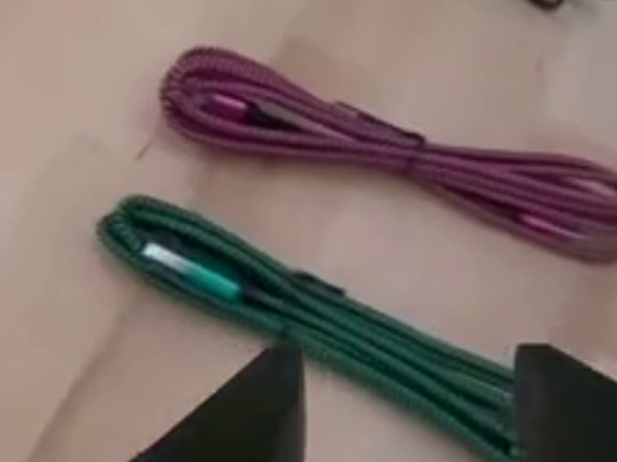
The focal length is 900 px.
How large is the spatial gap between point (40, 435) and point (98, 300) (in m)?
0.042

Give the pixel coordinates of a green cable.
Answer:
(302, 327)

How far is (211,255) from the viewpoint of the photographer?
0.880 ft

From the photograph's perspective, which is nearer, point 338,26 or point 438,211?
point 438,211

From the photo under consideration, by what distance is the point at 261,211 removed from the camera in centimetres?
29.0

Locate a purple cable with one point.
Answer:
(394,159)

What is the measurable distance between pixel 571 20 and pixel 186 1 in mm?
149

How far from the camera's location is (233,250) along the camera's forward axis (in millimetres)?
269

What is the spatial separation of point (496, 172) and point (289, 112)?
2.83 inches

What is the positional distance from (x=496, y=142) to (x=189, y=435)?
0.255 metres

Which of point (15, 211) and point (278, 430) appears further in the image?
point (15, 211)

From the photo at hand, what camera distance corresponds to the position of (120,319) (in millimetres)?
266

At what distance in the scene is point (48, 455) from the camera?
0.811 ft

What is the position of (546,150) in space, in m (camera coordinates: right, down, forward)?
(0.086, -0.029, 0.321)

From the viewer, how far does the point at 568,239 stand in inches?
11.85

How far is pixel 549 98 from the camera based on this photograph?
0.330 meters

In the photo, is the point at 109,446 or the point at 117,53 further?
the point at 117,53

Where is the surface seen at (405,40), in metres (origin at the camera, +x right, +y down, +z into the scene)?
(0.036, -0.070, 0.329)

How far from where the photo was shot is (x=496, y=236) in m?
0.301
